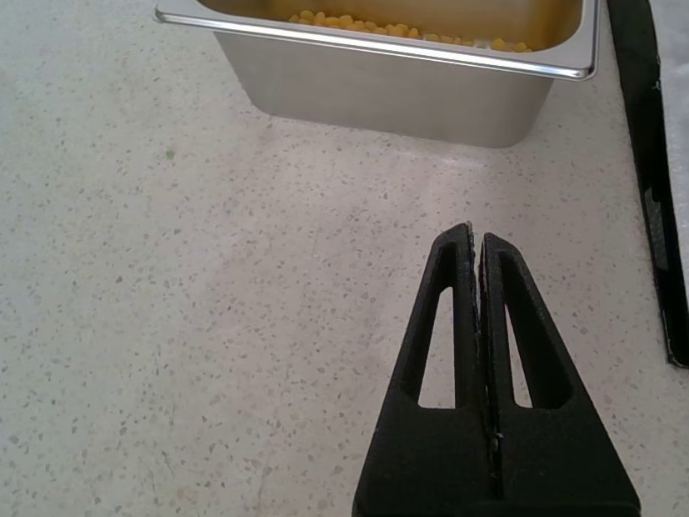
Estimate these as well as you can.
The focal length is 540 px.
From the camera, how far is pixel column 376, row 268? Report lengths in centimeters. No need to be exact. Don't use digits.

Thirty-one centimetres.

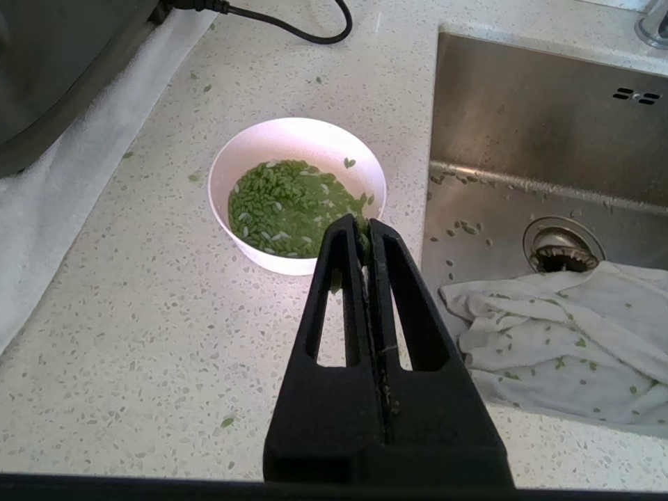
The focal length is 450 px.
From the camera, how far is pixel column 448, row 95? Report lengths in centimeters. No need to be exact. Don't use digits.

Fifty-nine centimetres.

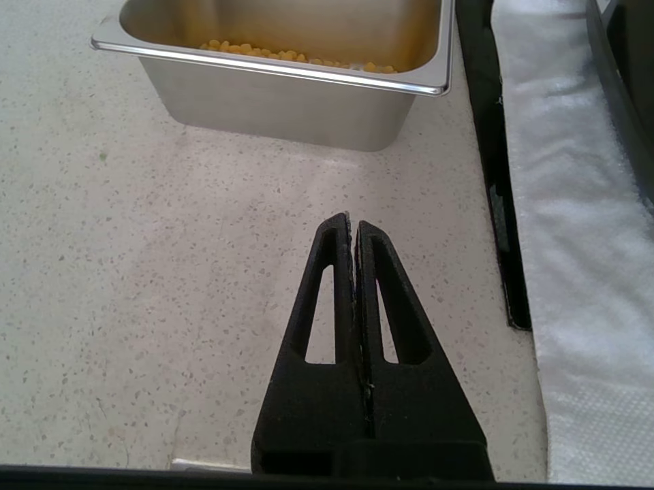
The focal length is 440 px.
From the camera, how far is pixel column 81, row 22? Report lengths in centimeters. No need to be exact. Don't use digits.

Forty-five centimetres.

